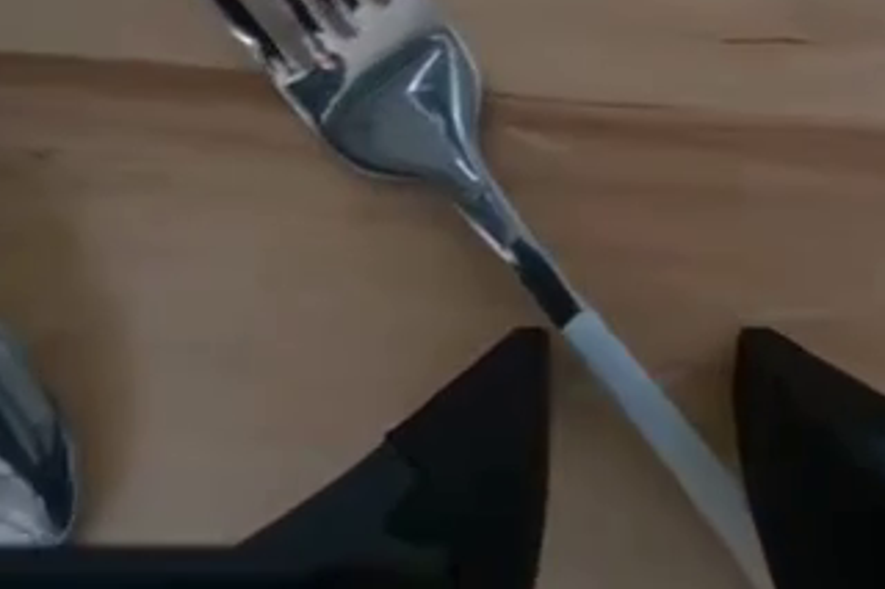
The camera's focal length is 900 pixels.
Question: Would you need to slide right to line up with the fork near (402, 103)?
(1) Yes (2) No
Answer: 2

